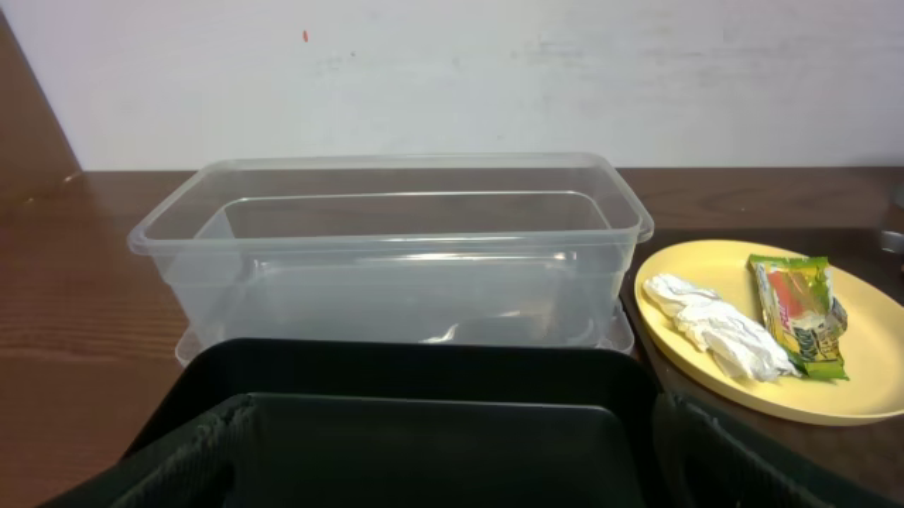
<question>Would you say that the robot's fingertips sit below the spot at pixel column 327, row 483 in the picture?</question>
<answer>No.</answer>
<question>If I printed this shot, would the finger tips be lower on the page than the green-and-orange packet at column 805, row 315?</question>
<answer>Yes.</answer>
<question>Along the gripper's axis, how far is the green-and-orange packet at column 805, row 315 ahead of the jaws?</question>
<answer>About 213 mm.</answer>
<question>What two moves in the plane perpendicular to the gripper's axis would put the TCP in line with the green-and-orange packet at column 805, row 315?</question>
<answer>260 mm right, then 117 mm down.</answer>
